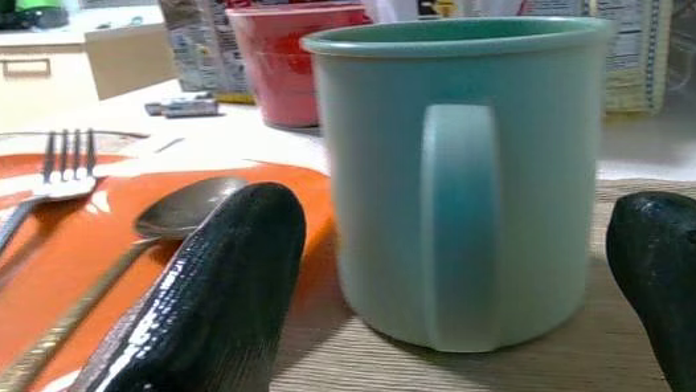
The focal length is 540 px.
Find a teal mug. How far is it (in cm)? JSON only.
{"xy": [461, 123], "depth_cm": 10.6}
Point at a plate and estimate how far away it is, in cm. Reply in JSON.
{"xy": [66, 243], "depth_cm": 20.2}
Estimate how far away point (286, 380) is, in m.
0.132
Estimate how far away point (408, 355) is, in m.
0.139
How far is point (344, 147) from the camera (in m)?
0.135
